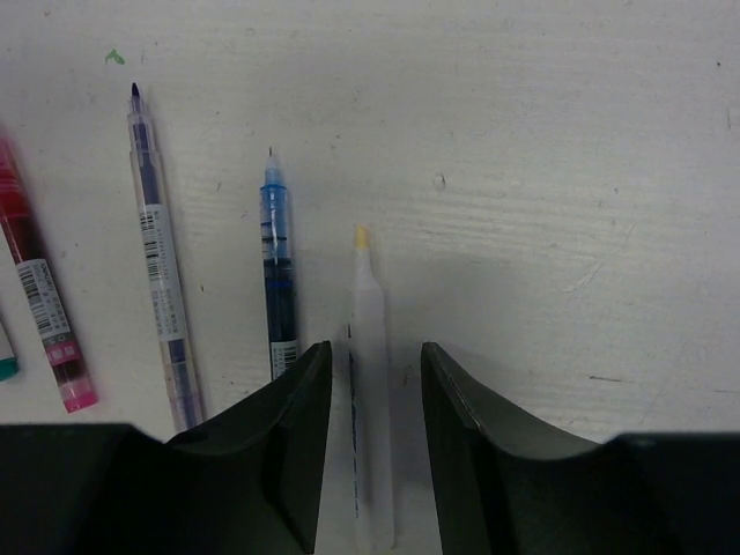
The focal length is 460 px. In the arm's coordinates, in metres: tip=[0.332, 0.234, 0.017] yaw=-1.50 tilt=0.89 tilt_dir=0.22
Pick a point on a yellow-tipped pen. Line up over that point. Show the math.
Yellow-tipped pen: at (368, 301)
Where the gripper would land: (378, 337)
Gap right in the image ≈ -0.004 m
Gap up in the image ≈ 0.012 m
Image right, in the arm's axes = (cos(yaw), sin(yaw)) = (cos(-1.50), sin(-1.50)) = (0.071, -0.997)
Image up, in the arm's axes = (-sin(yaw), cos(yaw)) = (0.997, 0.071)
Move = gap right · image right + gap up · image up = -0.004 · (0.071, -0.997) + 0.012 · (0.997, 0.071) = (0.012, 0.005) m
Target = tip + move = (0.332, 0.234) + (0.012, 0.005) = (0.344, 0.239) m
Distance to move = √(0.012² + 0.005²) = 0.013 m
Lined up before the move (within 0.02 m)? 0.013 < 0.02, so yes
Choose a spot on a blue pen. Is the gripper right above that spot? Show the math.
Blue pen: at (275, 266)
Where the gripper would land: (378, 337)
Gap right in the image ≈ -0.034 m
Gap up in the image ≈ 0.024 m
Image right, in the arm's axes = (cos(yaw), sin(yaw)) = (cos(-1.50), sin(-1.50)) = (0.071, -0.997)
Image up, in the arm's axes = (-sin(yaw), cos(yaw)) = (0.997, 0.071)
Move = gap right · image right + gap up · image up = -0.034 · (0.071, -0.997) + 0.024 · (0.997, 0.071) = (0.022, 0.036) m
Target = tip + move = (0.332, 0.234) + (0.022, 0.036) = (0.354, 0.270) m
Distance to move = √(0.022² + 0.036²) = 0.042 m
Lined up (within 0.02 m)? 0.042 ≥ 0.02, so no
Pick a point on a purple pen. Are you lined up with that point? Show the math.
Purple pen: at (156, 254)
Where the gripper would land: (378, 337)
Gap right in the image ≈ -0.079 m
Gap up in the image ≈ 0.029 m
Image right, in the arm's axes = (cos(yaw), sin(yaw)) = (cos(-1.50), sin(-1.50)) = (0.071, -0.997)
Image up, in the arm's axes = (-sin(yaw), cos(yaw)) = (0.997, 0.071)
Move = gap right · image right + gap up · image up = -0.079 · (0.071, -0.997) + 0.029 · (0.997, 0.071) = (0.023, 0.081) m
Target = tip + move = (0.332, 0.234) + (0.023, 0.081) = (0.355, 0.315) m
Distance to move = √(0.023² + 0.081²) = 0.084 m
Lined up (within 0.02 m)? 0.084 ≥ 0.02, so no
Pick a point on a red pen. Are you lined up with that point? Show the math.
Red pen: at (35, 289)
Where the gripper would land: (378, 337)
Gap right in the image ≈ -0.128 m
Gap up in the image ≈ 0.015 m
Image right, in the arm's axes = (cos(yaw), sin(yaw)) = (cos(-1.50), sin(-1.50)) = (0.071, -0.997)
Image up, in the arm's axes = (-sin(yaw), cos(yaw)) = (0.997, 0.071)
Move = gap right · image right + gap up · image up = -0.128 · (0.071, -0.997) + 0.015 · (0.997, 0.071) = (0.006, 0.129) m
Target = tip + move = (0.332, 0.234) + (0.006, 0.129) = (0.338, 0.363) m
Distance to move = √(0.006² + 0.129²) = 0.129 m
Lined up (within 0.02 m)? 0.129 ≥ 0.02, so no
